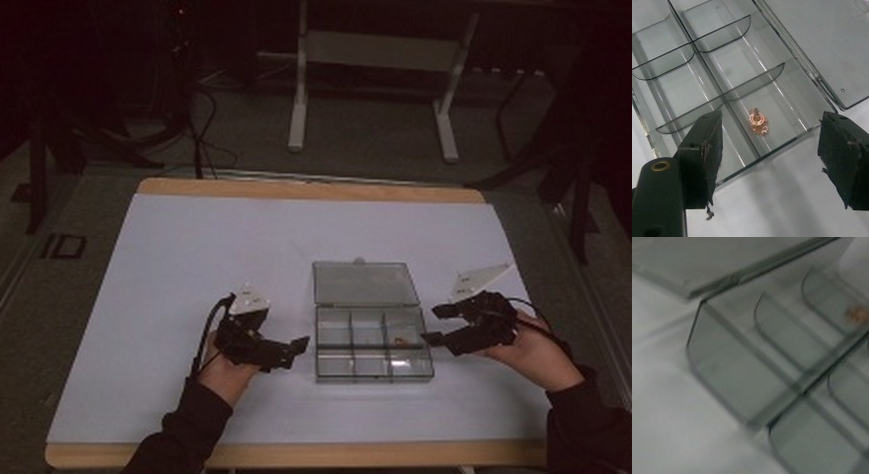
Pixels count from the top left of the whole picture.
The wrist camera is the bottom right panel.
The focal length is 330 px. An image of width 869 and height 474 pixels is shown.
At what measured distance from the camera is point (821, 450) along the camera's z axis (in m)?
0.147

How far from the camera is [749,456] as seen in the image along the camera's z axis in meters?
0.161

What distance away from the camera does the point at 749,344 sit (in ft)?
0.479

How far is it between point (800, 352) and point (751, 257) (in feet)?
0.328

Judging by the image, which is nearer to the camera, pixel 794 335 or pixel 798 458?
pixel 798 458

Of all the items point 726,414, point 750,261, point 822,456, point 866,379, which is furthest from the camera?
point 750,261

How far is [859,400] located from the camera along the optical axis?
0.214m

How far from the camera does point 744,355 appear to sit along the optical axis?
0.148m

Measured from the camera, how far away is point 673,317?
7.91 inches

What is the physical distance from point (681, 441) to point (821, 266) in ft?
0.576

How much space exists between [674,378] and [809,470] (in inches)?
3.21

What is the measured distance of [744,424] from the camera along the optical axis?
17.2cm

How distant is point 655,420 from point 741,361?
0.050 meters

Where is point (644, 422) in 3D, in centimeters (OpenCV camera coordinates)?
(-5.1, 3.2, 15.0)

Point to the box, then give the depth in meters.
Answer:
(746,358), 0.149 meters

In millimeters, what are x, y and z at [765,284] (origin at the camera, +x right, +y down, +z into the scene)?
(8, -41, 201)

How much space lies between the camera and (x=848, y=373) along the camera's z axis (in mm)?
227

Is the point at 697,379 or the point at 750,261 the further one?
the point at 750,261
